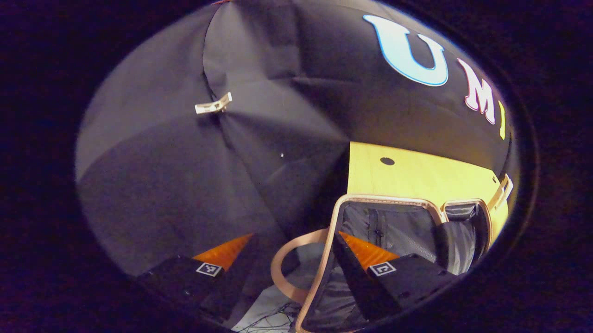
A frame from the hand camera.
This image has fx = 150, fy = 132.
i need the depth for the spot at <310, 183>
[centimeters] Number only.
68.2

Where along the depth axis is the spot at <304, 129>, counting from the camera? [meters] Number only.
0.519

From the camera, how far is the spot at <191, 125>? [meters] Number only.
0.273

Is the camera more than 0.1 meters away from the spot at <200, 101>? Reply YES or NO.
YES.

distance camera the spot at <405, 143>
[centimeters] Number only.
49.3

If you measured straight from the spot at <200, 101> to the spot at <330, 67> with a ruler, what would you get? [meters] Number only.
0.391

